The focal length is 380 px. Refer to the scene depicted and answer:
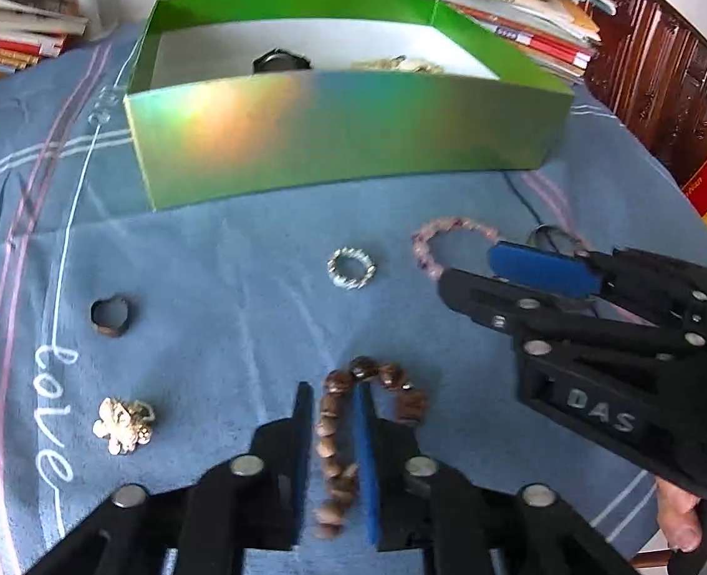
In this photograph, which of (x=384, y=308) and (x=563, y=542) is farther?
(x=384, y=308)

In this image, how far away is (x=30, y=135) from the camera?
0.21 m

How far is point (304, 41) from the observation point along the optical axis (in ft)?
0.99

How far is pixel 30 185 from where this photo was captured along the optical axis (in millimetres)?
186

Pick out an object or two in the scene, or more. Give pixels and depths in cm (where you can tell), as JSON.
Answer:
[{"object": "silver beaded ring", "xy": [351, 269]}, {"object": "table", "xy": [206, 286], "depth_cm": 16.9}, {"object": "gold flower charm", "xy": [122, 427], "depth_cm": 11.6}, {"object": "dark ring", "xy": [111, 318]}, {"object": "green box", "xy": [331, 143], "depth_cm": 19.1}, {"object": "brown bead bracelet", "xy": [338, 382]}]

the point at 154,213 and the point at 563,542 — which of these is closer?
the point at 563,542

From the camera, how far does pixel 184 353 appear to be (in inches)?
5.88

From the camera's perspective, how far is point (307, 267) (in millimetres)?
184

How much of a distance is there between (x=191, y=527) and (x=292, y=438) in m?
0.04

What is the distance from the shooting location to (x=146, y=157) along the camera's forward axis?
156mm

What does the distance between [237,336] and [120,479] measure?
0.262ft

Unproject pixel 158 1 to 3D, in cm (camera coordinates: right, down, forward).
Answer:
(-15.7, -24.0, 22.1)

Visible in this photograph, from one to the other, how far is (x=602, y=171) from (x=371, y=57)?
247 millimetres

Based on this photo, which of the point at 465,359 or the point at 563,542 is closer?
the point at 563,542

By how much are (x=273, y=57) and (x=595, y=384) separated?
292mm

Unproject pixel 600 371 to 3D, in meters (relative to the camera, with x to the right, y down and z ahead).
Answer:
(0.068, 0.022, 0.088)

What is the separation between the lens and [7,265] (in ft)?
0.50

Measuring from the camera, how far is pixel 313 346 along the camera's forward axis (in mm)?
162
